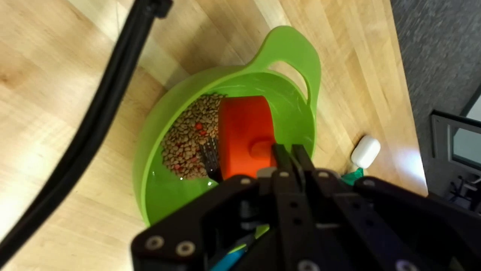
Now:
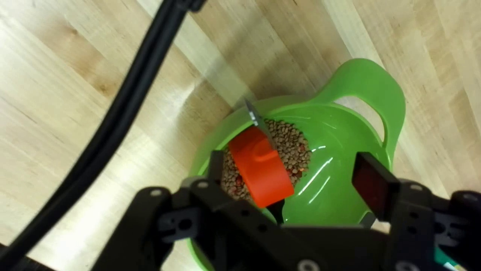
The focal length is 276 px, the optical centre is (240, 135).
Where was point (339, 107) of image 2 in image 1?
[271, 73]
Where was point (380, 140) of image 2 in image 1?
[305, 98]
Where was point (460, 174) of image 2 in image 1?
[356, 120]
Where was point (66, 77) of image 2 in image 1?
out of view
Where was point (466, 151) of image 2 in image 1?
[359, 100]
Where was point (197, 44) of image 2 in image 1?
[117, 20]
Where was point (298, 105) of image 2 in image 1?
[239, 75]
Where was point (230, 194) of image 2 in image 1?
[176, 173]
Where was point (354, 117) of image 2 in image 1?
[283, 81]
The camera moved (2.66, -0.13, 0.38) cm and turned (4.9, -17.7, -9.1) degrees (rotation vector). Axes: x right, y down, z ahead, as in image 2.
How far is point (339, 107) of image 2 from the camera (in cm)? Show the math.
In image 1: (271, 73)
Lens distortion: small
Without the rotation = (271, 73) rotated by (-4.9, 17.7, 9.1) degrees = (371, 106)
Shift in x = 371 - 339 = 32 px
Pixels from centre = 371 - 240 = 131 px
Depth = (focal length * move right - pixels from centre * move ahead) / shift = (276 * 2.66 - 131 * 0.38) / 32 = (734.16 - 49.78) / 32 = 684.38 / 32 = 21.4 cm
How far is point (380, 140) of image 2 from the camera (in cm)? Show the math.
In image 1: (305, 98)
Lens distortion: small
Without the rotation = (305, 98) rotated by (-4.9, 17.7, 9.1) degrees = (408, 138)
Shift in x = 408 - 380 = 28 px
Pixels from centre = 408 - 240 = 168 px
Depth = (focal length * move right - pixels from centre * move ahead) / shift = (276 * 2.66 - 168 * 0.38) / 28 = (734.16 - 63.84) / 28 = 670.32 / 28 = 23.9 cm
